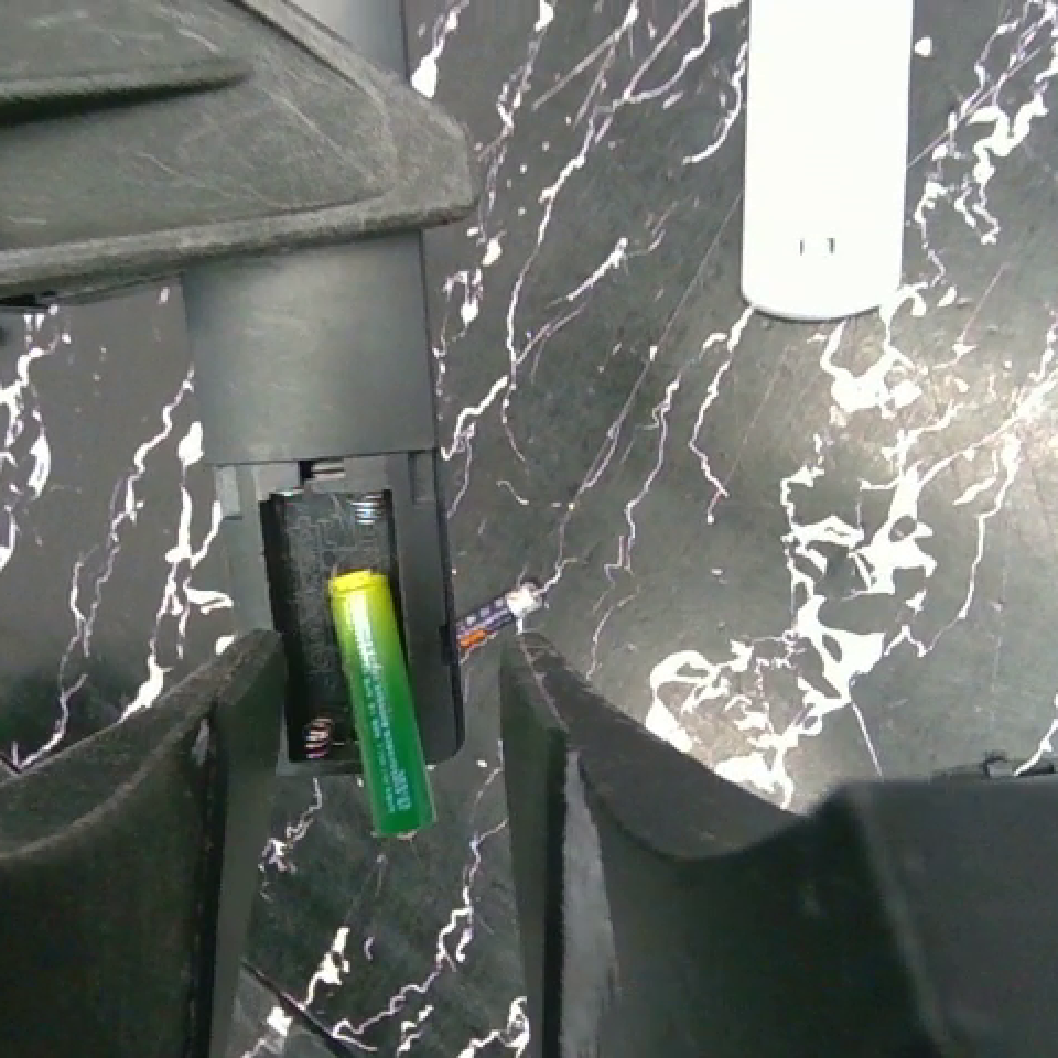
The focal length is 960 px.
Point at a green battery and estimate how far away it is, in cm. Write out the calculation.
Position in the image: (360, 589)
Endpoints: (356, 571), (406, 831)
Size in pixels = sqrt((406 - 356)^2 + (831 - 571)^2) = 265 px
Actual size ≈ 4.1 cm
Depth = focal length * actual size / size in pixels = 960 * 4.1 / 265 = 14.9 cm
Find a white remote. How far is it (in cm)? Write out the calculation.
Position in the image: (827, 45)
Endpoints: (746, 158), (907, 162)
Size in pixels = sqrt((907 - 746)^2 + (162 - 158)^2) = 161 px
Actual size ≈ 4.5 cm
Depth = focal length * actual size / size in pixels = 960 * 4.5 / 161 = 26.8 cm
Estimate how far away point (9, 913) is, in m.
0.06
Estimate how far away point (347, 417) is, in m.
0.15
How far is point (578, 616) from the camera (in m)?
0.34
